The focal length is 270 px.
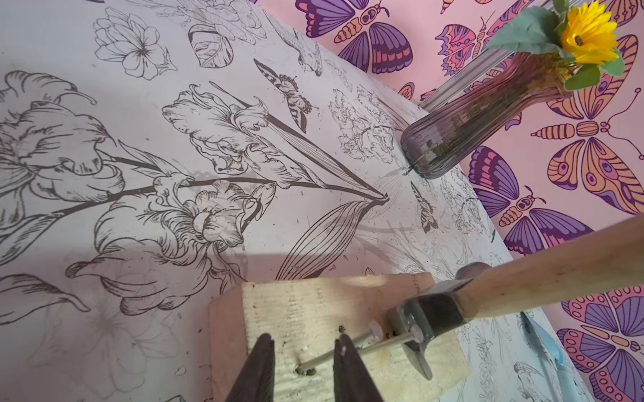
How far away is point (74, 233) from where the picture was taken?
0.13m

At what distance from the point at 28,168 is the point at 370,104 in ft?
1.53

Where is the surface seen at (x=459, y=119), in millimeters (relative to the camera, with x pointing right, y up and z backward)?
(220, 125, -452)

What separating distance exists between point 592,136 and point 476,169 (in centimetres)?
22.2

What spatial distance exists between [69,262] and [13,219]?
1.12 inches

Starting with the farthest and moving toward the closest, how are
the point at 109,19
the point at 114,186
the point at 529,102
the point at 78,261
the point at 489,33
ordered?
the point at 489,33
the point at 529,102
the point at 109,19
the point at 114,186
the point at 78,261

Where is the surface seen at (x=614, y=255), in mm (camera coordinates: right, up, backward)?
(127, -22, -128)

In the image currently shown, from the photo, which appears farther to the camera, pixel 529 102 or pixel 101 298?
pixel 529 102

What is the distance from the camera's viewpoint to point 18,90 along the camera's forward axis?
136 millimetres

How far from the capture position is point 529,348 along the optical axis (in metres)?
0.47

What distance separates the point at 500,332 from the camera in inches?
16.58

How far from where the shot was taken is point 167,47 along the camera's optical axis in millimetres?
223

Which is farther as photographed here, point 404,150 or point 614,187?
point 614,187

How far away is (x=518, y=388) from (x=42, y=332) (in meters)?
0.49

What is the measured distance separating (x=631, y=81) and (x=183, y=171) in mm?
840

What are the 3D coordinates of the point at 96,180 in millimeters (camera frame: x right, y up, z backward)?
(-124, 11, -144)

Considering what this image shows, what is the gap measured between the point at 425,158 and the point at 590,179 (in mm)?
411

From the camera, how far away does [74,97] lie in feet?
0.51

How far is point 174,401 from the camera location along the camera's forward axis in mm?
127

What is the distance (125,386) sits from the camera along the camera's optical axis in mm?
117

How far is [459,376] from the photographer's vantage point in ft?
0.74

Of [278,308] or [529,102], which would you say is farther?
[529,102]

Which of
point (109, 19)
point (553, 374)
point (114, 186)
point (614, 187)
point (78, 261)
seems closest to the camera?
point (78, 261)
